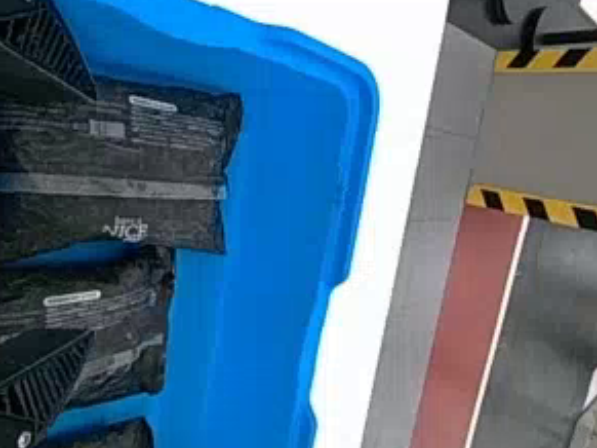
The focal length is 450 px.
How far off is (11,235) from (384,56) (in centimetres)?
29.3

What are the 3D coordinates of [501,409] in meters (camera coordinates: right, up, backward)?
(1.566, -1.448, -3.649)

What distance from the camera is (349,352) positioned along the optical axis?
420 millimetres

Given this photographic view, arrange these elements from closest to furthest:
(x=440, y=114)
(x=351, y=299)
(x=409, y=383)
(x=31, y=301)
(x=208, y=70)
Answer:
1. (x=31, y=301)
2. (x=208, y=70)
3. (x=351, y=299)
4. (x=440, y=114)
5. (x=409, y=383)

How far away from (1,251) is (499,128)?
227.1cm

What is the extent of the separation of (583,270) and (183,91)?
4.971 m

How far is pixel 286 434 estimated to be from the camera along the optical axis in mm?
267

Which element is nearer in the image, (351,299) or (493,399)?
(351,299)

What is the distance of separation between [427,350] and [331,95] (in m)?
2.392

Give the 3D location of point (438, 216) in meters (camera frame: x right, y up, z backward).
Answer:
(0.630, 0.034, -2.108)

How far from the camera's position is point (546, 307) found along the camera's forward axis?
3.827m

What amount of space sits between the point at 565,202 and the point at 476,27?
0.831 metres

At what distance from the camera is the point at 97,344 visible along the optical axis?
0.202 m

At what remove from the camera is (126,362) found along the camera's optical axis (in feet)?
0.720

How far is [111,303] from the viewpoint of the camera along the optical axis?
203 mm

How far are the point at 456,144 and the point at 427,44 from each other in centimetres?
179.2

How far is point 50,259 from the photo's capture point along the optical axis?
0.667ft

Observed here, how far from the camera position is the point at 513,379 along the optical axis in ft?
12.085

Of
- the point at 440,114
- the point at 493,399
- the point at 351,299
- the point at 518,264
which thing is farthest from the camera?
the point at 493,399

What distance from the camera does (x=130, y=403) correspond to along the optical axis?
26.1 centimetres

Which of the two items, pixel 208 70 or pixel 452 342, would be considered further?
pixel 452 342

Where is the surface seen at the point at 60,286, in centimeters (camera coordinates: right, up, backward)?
(-10.3, -2.7, -18.3)

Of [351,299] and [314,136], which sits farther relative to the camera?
[351,299]
